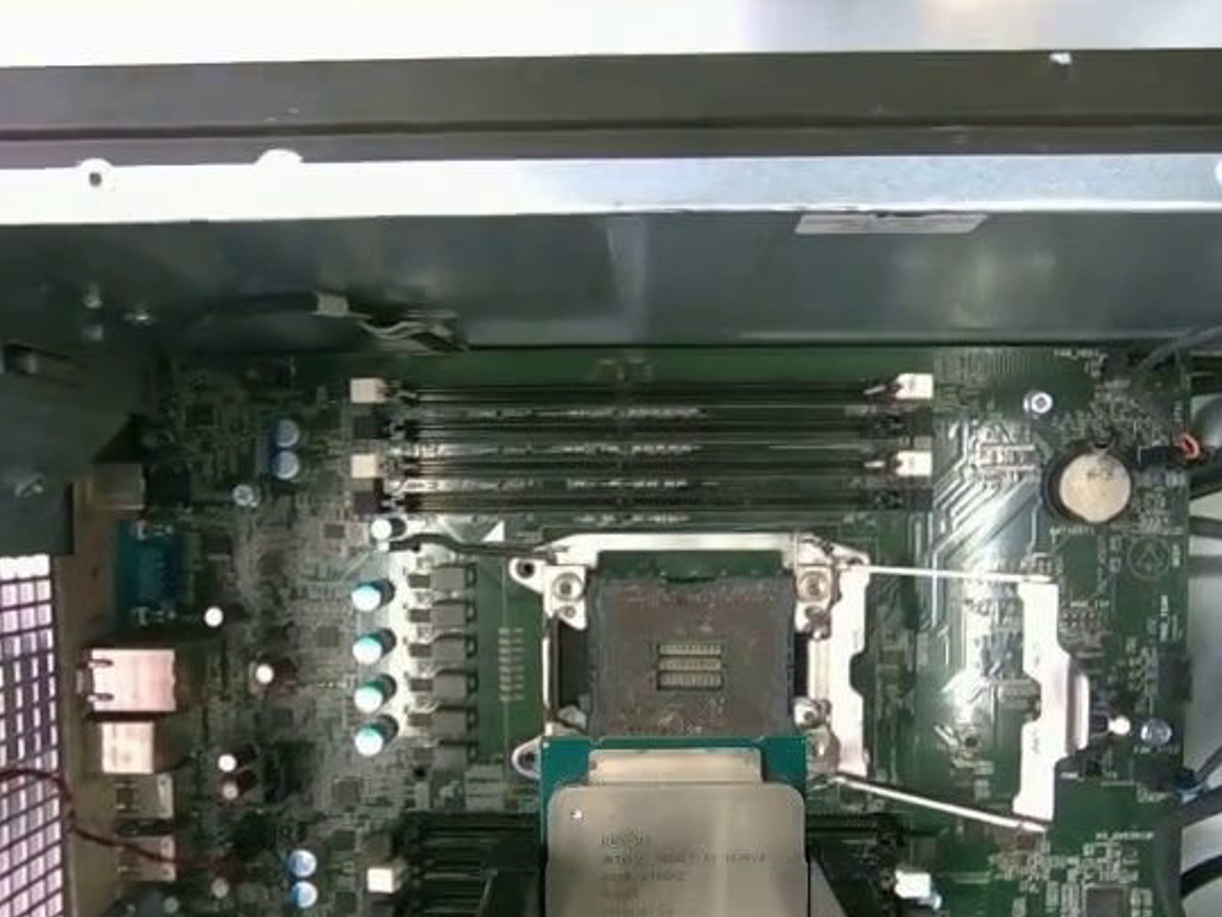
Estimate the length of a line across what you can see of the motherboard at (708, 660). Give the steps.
Physical span ≈ 28.3 cm
Edges: (177, 660), (1184, 660)
Apparent span = 1184 - 177 = 1007 px
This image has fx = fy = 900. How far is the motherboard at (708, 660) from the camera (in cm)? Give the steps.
Distance = focal length * physical span / apparent span = 900 * 28.3 / 1007 = 25.3 cm
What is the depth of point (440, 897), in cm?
26.0
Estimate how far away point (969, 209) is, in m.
0.109
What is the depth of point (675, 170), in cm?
10.9
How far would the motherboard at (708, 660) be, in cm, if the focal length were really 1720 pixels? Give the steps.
Distance = focal length * physical span / apparent span = 1720 * 28.3 / 1007 = 48.3 cm
